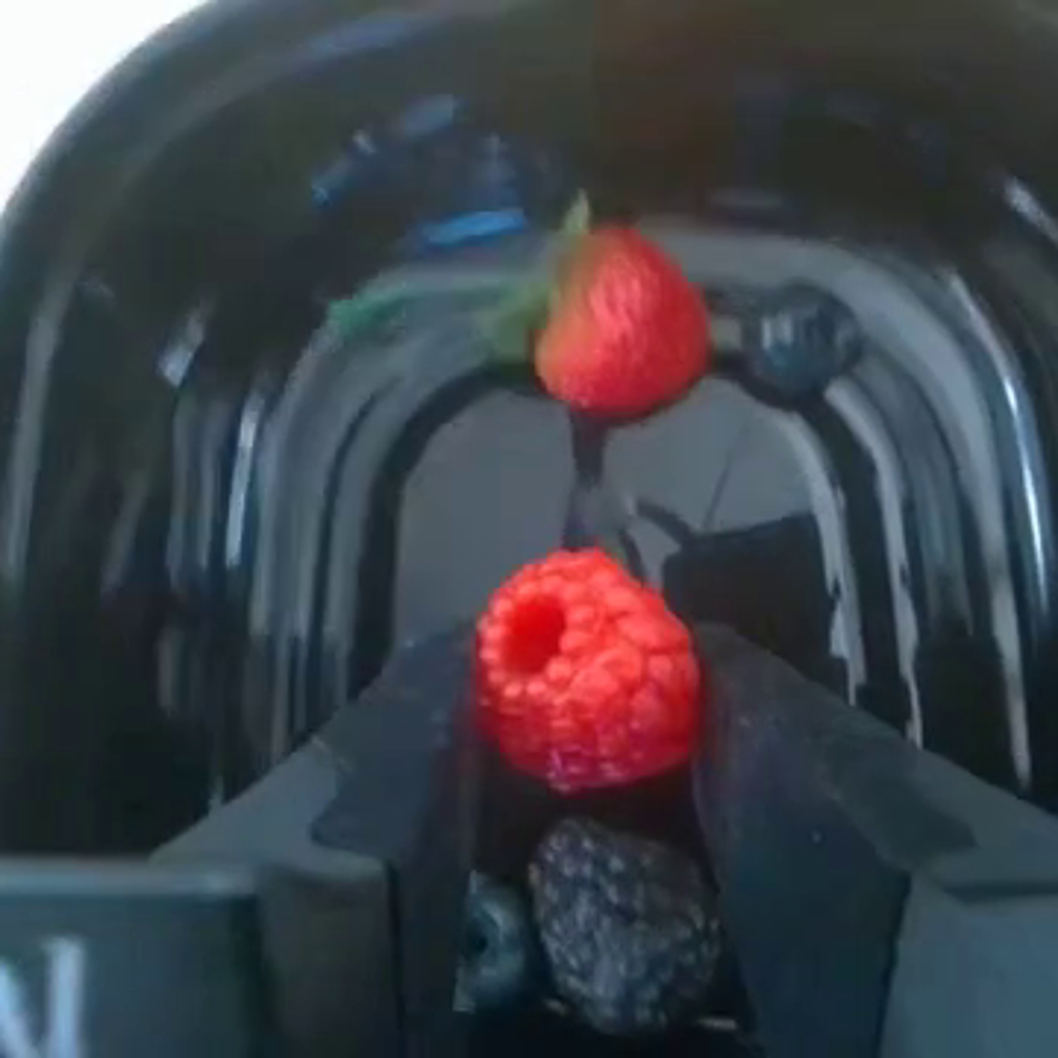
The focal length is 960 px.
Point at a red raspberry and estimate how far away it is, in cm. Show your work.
Location: (589, 674)
Edges: (575, 554), (598, 785)
Size in pixels = √((598 − 575)² + (785 − 554)²) = 232 px
Actual size ≈ 2.4 cm
Distance from the camera = focal length × actual size ÷ size in pixels = 960 × 2.4 ÷ 232 = 9.9 cm
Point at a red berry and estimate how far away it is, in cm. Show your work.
Location: (621, 357)
Edges: (600, 416), (659, 250)
Size in pixels = √((659 − 600)² + (416 − 250)²) = 176 px
Actual size ≈ 2.4 cm
Distance from the camera = focal length × actual size ÷ size in pixels = 960 × 2.4 ÷ 176 = 13.1 cm
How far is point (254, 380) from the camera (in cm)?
14.5
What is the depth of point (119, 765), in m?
0.130
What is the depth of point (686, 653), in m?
0.098
